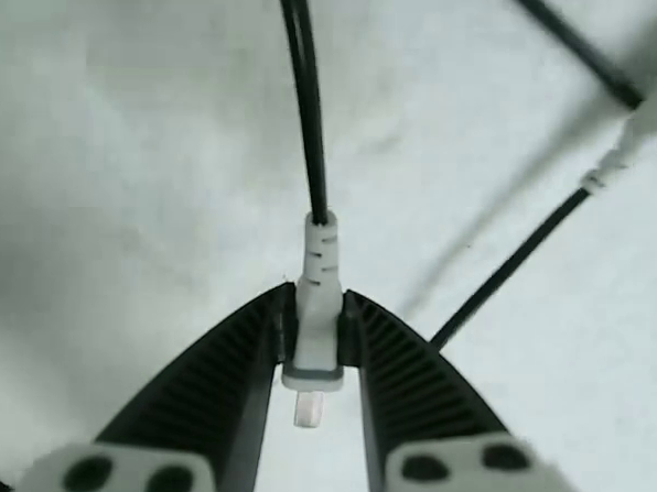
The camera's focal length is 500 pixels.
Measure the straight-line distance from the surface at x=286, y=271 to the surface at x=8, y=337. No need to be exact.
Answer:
Around 109 millimeters
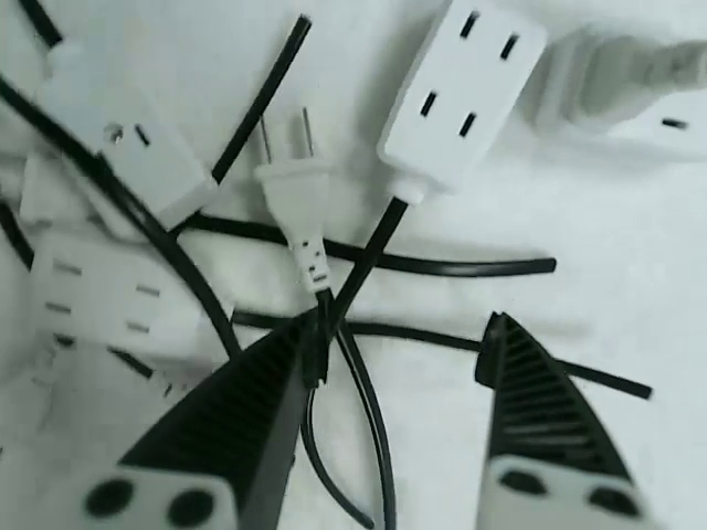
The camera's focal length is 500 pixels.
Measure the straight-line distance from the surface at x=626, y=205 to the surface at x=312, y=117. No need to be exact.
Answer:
Around 103 millimeters
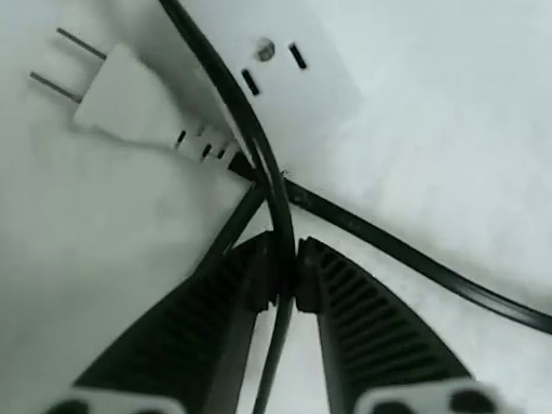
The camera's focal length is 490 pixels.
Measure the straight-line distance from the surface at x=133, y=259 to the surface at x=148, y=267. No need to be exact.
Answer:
Around 5 millimeters
